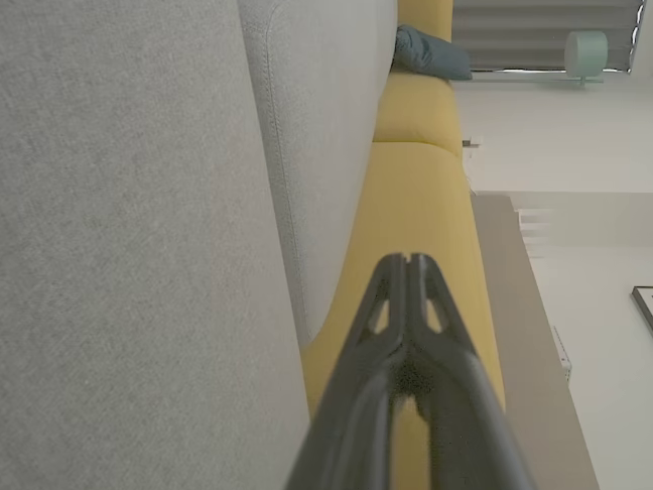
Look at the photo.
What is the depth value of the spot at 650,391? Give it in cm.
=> 136 cm.
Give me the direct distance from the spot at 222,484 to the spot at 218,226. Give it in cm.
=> 16 cm.
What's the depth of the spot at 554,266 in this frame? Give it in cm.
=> 193 cm.
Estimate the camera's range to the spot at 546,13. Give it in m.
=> 3.20 m.
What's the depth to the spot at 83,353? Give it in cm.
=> 21 cm.
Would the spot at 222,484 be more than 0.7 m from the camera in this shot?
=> No.
